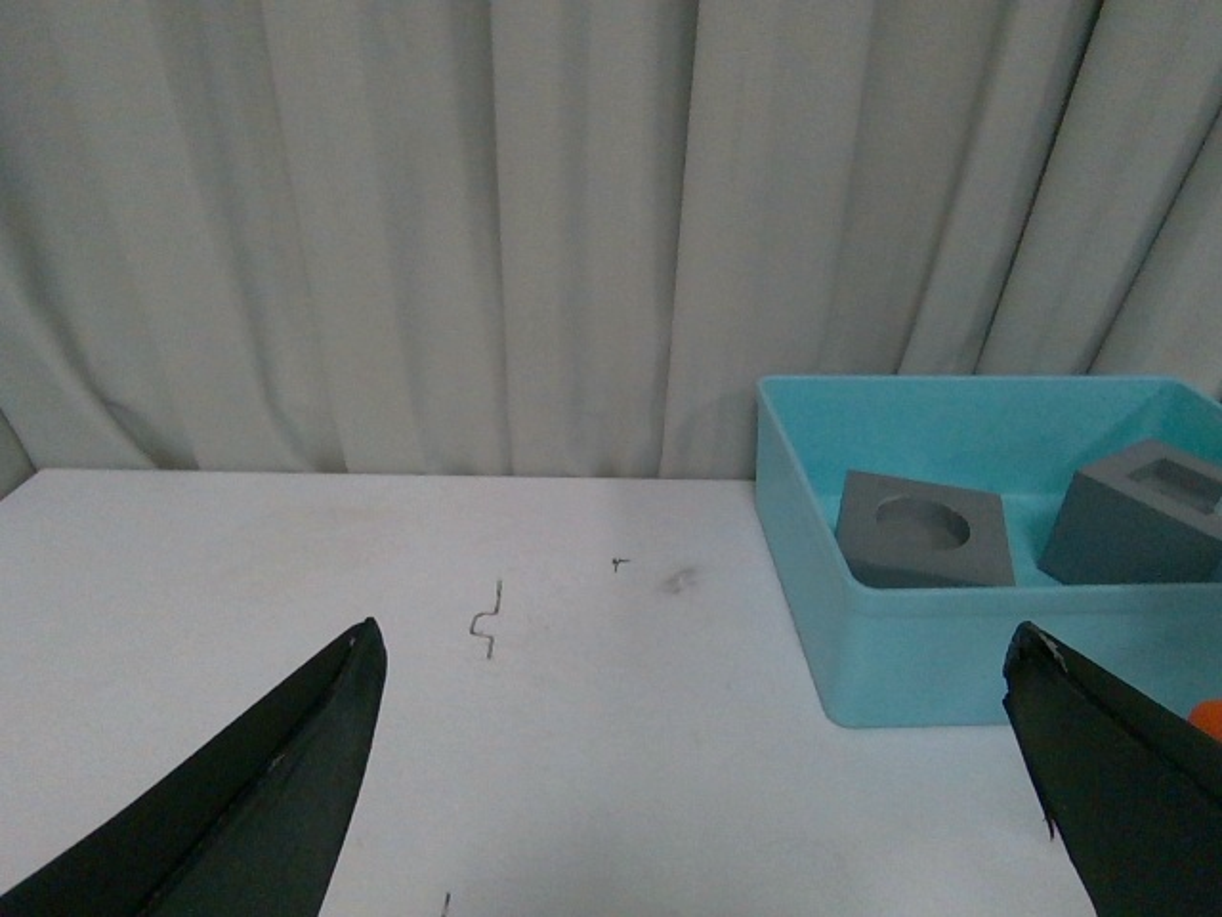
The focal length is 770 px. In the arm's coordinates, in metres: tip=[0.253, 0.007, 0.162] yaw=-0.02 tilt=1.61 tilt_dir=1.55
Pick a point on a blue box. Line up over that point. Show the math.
Blue box: pixel (915, 658)
Going straight down, the gripper lands: below the picture
Offset right in the picture ≈ 0.150 m
Offset up in the picture ≈ 0.210 m
Picture right, in the arm's axes = (cos(yaw), sin(yaw)) = (cos(-0.02), sin(-0.02)) = (1.000, -0.020)
Picture up, in the arm's axes = (-sin(yaw), cos(yaw)) = (0.020, 1.000)
Move = offset right * picture right + offset up * picture up = 0.150 * (1.000, -0.020) + 0.210 * (0.020, 1.000) = (0.154, 0.207) m
Target = tip + move = (0.253, 0.007) + (0.154, 0.207) = (0.407, 0.214) m
Distance to move = sqrt(0.154^2 + 0.207^2) = 0.258 m
Lined up already (within 0.02 m)? 0.258 >= 0.02, so no
